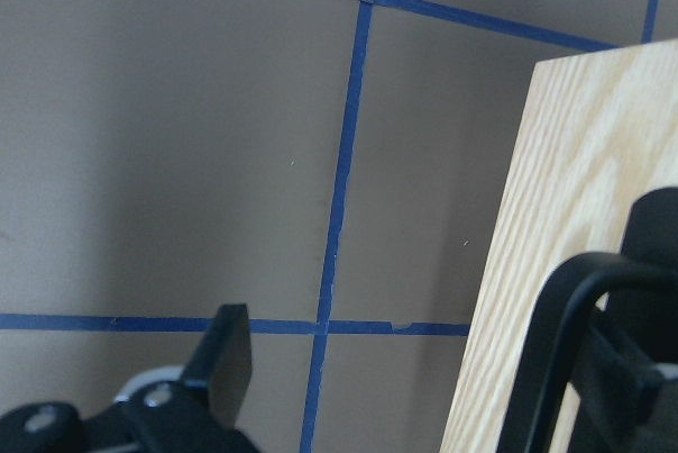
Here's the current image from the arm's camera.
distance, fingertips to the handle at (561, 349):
5 centimetres
